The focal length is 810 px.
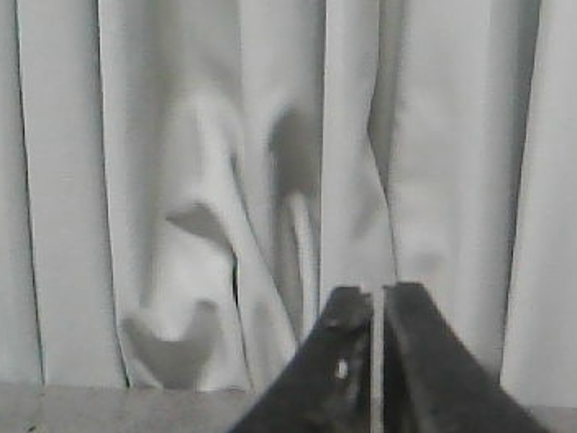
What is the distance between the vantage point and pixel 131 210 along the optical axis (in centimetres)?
68.1

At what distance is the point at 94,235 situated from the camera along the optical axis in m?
0.687

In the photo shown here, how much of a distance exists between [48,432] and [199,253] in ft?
0.577

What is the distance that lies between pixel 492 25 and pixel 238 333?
331mm

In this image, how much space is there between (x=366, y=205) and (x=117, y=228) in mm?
203

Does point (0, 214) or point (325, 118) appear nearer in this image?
point (325, 118)

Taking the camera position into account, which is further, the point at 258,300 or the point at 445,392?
the point at 258,300

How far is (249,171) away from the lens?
2.286 ft

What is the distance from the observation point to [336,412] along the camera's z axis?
79mm

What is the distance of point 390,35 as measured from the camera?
66.1cm

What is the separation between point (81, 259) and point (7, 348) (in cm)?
10.5

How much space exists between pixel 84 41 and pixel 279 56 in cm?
15.3

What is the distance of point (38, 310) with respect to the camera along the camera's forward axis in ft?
2.367

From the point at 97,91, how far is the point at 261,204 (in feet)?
0.529

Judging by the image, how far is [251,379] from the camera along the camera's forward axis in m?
0.716

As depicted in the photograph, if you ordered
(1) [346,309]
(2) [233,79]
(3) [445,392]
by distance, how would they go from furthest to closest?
(2) [233,79]
(1) [346,309]
(3) [445,392]

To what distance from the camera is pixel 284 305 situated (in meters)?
0.709

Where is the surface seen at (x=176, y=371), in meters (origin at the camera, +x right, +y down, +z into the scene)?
(-0.093, 0.130, 0.716)

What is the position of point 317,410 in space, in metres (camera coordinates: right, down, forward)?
(0.003, 0.018, 0.079)

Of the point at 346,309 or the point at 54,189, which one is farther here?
the point at 54,189

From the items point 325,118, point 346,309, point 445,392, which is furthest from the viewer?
point 325,118

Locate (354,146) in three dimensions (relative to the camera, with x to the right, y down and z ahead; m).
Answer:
(0.053, -0.056, 0.649)

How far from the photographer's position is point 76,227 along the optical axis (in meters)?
0.688
